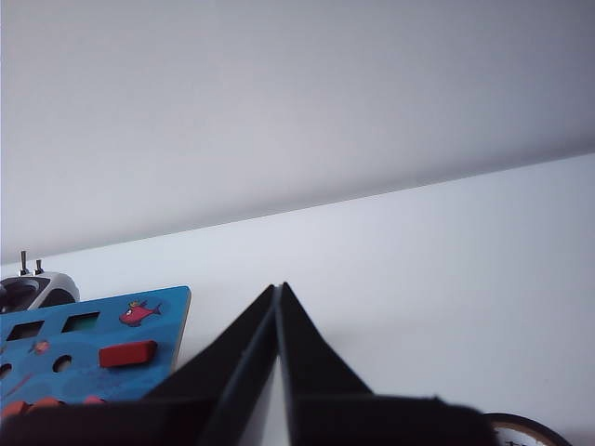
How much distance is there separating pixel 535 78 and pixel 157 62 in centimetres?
46.7

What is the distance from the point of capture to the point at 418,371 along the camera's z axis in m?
0.266

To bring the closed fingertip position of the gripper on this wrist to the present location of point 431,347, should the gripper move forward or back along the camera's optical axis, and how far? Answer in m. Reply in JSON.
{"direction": "forward", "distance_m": 0.146}

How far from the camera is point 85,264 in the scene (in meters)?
0.576

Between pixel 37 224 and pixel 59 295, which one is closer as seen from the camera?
pixel 59 295

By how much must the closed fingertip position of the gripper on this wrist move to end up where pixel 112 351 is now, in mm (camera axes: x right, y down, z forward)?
(-110, 56, 126)

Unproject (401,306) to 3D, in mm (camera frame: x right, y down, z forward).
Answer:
(76, 65, 329)

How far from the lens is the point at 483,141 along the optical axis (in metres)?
0.560

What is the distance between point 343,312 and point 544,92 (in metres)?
0.402

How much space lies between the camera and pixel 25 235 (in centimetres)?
64.4

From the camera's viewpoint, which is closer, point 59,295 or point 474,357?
point 474,357

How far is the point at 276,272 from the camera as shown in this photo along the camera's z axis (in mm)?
425

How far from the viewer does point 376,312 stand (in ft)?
1.080

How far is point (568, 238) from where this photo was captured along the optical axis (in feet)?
1.168

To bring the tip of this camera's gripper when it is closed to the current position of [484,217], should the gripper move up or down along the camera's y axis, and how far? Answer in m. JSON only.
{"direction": "up", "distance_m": 0.029}

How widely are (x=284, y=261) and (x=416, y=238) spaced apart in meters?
0.137

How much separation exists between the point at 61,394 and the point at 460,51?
522 mm

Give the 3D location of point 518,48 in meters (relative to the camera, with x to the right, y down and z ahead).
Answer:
(0.256, -0.207, 0.506)

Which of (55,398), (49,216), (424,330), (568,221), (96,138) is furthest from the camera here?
(49,216)

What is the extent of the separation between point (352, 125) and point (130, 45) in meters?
0.292

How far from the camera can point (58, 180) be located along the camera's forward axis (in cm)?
60.6

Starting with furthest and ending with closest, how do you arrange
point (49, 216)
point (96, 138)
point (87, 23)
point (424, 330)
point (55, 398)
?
point (49, 216) > point (96, 138) > point (87, 23) > point (424, 330) > point (55, 398)

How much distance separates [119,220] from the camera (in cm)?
63.3

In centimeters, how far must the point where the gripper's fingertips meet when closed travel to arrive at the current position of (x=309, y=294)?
24.1

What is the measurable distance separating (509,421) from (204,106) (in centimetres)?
48.4

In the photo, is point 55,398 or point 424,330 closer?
point 55,398

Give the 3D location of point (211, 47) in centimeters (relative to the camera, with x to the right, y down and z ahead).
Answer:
(-11.2, -21.3, 51.8)
